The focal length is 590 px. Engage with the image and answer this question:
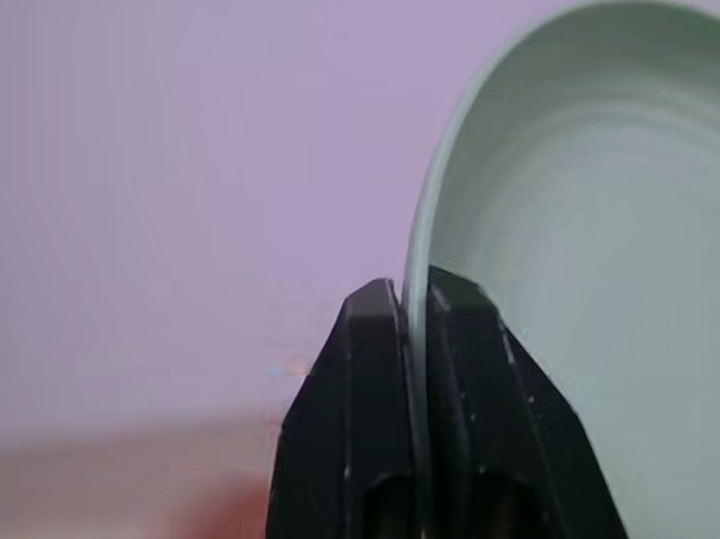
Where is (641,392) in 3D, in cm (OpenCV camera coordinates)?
(6.3, 2.8, 13.2)

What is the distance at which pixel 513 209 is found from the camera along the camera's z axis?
132 millimetres

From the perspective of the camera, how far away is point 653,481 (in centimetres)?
12.7

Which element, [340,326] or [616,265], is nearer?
[340,326]

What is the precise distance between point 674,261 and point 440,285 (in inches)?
3.58

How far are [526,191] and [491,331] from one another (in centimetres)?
6.8

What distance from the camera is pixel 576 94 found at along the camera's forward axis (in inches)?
5.36

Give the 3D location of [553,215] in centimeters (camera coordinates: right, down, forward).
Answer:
(4.4, -1.2, 13.5)

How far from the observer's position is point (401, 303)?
3.45 inches

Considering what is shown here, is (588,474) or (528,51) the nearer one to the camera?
(588,474)

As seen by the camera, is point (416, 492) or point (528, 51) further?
point (528, 51)

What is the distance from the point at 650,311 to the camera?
0.137 metres

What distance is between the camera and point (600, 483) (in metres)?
0.062

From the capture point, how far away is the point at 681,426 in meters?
0.131

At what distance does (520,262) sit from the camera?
0.132m

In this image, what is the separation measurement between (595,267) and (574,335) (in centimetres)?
1.7

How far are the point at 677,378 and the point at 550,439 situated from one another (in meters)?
0.086

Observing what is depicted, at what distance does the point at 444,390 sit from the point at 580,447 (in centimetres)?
1.6

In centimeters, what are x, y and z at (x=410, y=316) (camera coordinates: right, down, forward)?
(0.7, 0.6, 8.2)

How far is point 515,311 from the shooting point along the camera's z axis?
13.0cm
